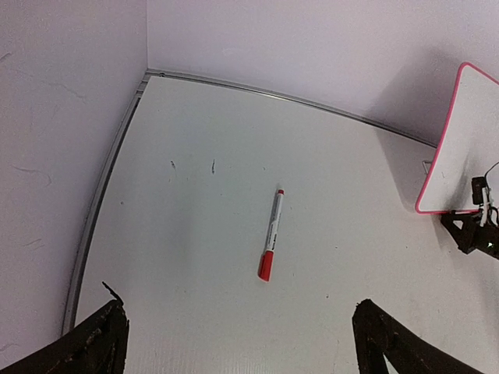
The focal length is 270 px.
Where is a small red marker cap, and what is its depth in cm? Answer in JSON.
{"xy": [266, 265], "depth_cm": 35.4}
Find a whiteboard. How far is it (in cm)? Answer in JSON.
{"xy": [179, 239], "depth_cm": 35.0}
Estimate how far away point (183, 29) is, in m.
0.435
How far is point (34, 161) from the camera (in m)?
0.199
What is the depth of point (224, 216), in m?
0.380
